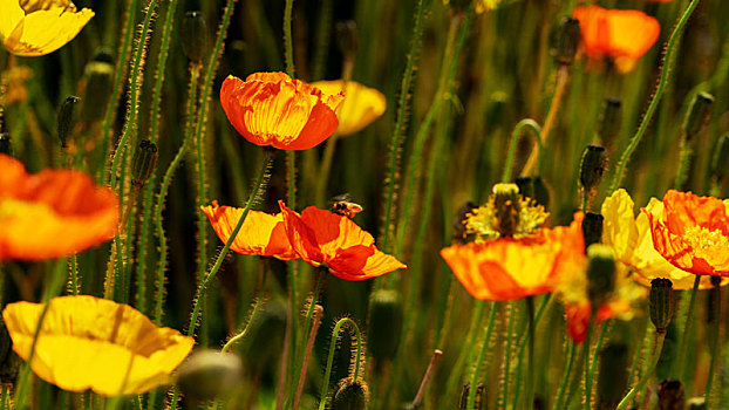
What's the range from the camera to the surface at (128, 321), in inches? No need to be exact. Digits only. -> 24
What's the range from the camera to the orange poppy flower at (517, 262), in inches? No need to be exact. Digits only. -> 23
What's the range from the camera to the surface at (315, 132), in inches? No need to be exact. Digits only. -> 26
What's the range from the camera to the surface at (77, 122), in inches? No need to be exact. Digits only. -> 26
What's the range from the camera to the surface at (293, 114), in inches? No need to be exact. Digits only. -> 26
